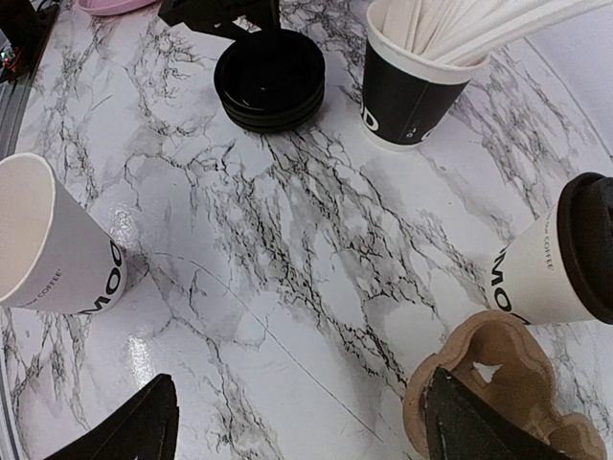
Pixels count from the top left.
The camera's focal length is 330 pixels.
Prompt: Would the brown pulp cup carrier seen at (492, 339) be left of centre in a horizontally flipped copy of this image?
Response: Yes

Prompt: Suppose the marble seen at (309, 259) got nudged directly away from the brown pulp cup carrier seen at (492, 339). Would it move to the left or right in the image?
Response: Left

